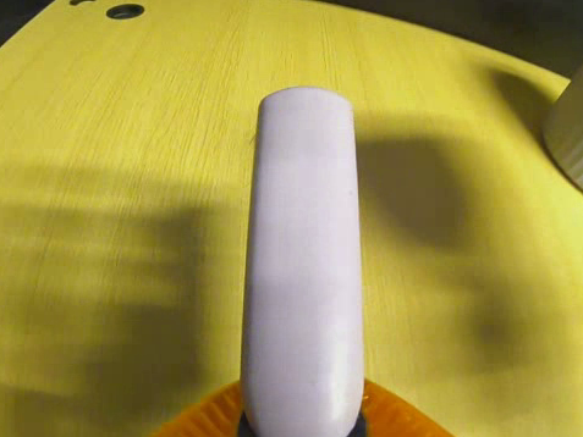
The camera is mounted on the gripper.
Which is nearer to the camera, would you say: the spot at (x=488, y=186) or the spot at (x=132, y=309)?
The spot at (x=132, y=309), I think.

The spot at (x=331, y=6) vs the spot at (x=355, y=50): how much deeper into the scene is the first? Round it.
It's 0.07 m farther away.

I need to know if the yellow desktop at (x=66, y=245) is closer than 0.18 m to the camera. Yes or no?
No.

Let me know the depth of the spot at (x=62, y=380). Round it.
0.20 m, roughly.

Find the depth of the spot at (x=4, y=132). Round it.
Depth: 0.30 m.

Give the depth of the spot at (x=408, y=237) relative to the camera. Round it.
Approximately 0.33 m.

